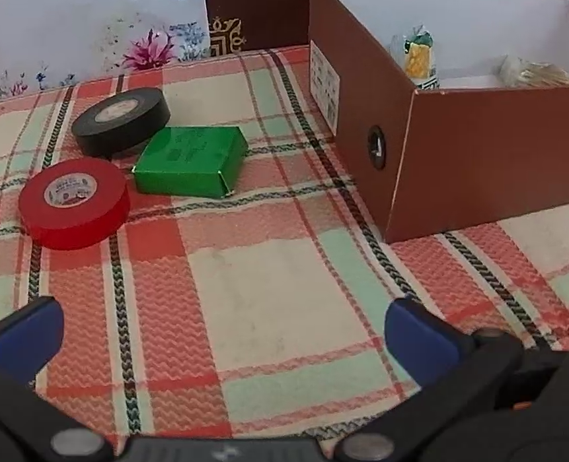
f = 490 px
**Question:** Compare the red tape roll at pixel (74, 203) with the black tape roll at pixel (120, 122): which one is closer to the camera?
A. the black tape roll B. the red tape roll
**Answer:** B. the red tape roll

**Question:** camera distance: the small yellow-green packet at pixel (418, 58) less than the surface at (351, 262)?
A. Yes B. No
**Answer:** B. No

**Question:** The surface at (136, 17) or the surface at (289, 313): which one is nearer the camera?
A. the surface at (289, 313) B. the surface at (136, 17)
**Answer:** A. the surface at (289, 313)

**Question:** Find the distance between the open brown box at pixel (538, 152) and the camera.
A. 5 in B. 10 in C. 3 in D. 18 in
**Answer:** B. 10 in

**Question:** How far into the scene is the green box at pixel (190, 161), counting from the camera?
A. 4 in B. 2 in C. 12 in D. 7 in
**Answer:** C. 12 in

